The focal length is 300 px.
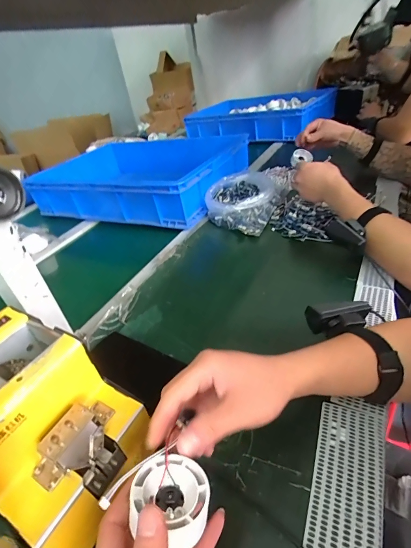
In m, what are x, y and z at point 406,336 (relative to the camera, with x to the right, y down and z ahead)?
(0.214, 0.067, 0.322)

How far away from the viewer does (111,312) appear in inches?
19.95

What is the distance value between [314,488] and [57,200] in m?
0.927

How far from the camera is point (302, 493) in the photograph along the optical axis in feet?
0.915

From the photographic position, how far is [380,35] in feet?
1.676

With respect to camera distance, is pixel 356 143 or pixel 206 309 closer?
pixel 206 309

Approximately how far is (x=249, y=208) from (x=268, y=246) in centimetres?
10.4

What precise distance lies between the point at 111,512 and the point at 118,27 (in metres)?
2.688

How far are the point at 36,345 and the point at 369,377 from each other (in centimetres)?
35.1

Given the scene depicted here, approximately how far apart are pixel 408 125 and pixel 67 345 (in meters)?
1.139

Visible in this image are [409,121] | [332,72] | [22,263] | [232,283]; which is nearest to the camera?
[22,263]

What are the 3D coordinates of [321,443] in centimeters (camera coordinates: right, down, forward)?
(11.9, 17.4, 31.1)

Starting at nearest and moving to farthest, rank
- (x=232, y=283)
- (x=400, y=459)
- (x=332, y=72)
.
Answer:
(x=400, y=459), (x=232, y=283), (x=332, y=72)

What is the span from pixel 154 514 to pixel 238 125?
4.470 feet

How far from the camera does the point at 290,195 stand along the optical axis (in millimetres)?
814

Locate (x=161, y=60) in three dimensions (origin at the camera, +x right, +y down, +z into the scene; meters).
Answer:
(-0.281, -1.366, 1.939)

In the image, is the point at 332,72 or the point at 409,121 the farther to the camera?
the point at 332,72

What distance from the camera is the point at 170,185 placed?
26.46 inches

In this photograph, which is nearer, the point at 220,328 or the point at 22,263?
the point at 22,263

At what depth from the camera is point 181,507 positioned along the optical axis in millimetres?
208

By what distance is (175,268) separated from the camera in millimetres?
612

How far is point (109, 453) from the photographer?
0.884 ft

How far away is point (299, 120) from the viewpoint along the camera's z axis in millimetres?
1136
